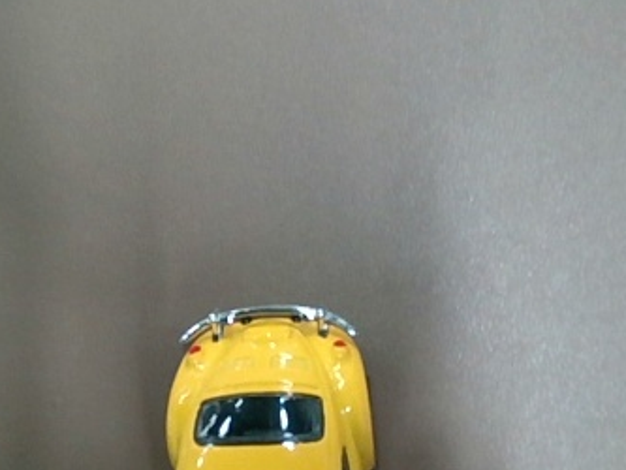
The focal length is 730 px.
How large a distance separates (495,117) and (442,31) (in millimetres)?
25

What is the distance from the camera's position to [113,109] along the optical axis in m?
0.184

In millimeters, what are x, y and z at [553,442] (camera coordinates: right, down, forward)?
(57, 49, 167)

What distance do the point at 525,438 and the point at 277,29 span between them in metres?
0.115

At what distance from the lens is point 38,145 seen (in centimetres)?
18.4

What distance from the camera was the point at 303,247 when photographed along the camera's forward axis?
17.6 centimetres

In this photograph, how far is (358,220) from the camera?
17.6cm

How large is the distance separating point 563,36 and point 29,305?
14.5 cm

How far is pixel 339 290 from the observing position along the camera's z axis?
0.175 m

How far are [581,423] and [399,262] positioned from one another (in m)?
0.057

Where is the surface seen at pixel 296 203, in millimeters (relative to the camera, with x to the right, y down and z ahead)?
(-4, -7, 178)

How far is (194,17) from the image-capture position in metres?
0.185

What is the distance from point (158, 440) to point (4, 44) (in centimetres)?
10.7

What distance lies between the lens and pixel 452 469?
16.8cm

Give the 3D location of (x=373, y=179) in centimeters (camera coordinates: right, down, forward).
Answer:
(1.4, -1.3, 17.7)

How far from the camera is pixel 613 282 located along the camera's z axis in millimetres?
170

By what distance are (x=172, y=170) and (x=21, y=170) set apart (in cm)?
3.8

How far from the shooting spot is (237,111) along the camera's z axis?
18.1 cm
